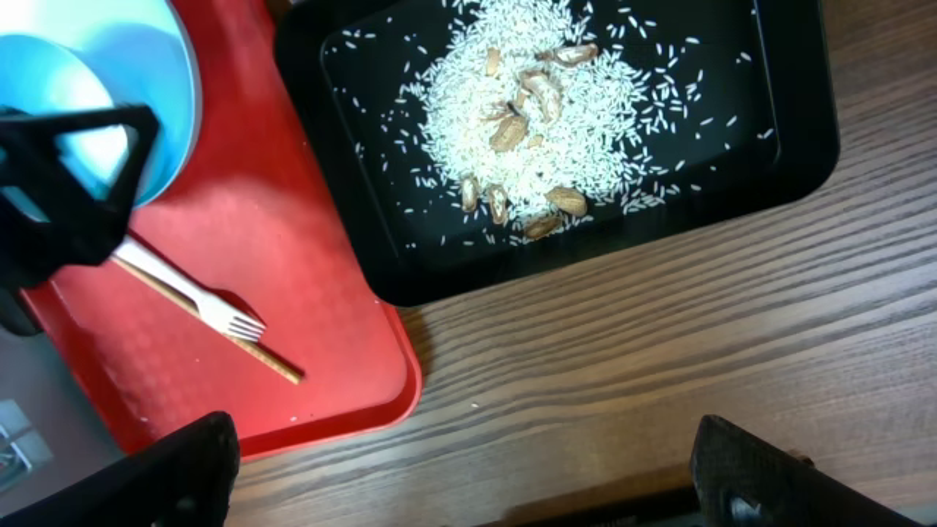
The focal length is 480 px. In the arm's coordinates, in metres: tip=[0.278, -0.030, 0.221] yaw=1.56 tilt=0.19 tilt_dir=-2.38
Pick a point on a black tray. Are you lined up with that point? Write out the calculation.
Black tray: at (776, 92)
Spot straight below the gripper: (511, 215)
Offset right in the image ≈ 0.146 m
Offset up in the image ≈ 0.076 m
Image right, in the arm's axes = (cos(yaw), sin(yaw)) = (cos(1.56), sin(1.56)) = (0.011, 1.000)
Image up, in the arm's axes = (-sin(yaw), cos(yaw)) = (-1.000, 0.011)
Move = offset right × image right + offset up × image up = 0.146 × (0.011, 1.000) + 0.076 × (-1.000, 0.011) = (-0.074, 0.147) m
New position = tip + move = (0.278, -0.030) + (-0.074, 0.147) = (0.204, 0.117) m
Distance to move = √((-0.074)² + 0.147²) = 0.165 m
Lined up (within 0.02 m)? 0.165 ≥ 0.02, so no
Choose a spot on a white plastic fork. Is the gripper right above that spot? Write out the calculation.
White plastic fork: at (226, 319)
Spot straight below the gripper: (511, 215)
Offset right in the image ≈ -0.217 m
Offset up in the image ≈ -0.087 m
Image right, in the arm's axes = (cos(yaw), sin(yaw)) = (cos(1.56), sin(1.56)) = (0.011, 1.000)
Image up, in the arm's axes = (-sin(yaw), cos(yaw)) = (-1.000, 0.011)
Move = offset right × image right + offset up × image up = -0.217 × (0.011, 1.000) + (-0.087) × (-1.000, 0.011) = (0.085, -0.218) m
New position = tip + move = (0.278, -0.030) + (0.085, -0.218) = (0.363, -0.248) m
Distance to move = √(0.085² + (-0.218)²) = 0.234 m
Lined up (within 0.02 m)? 0.234 ≥ 0.02, so no
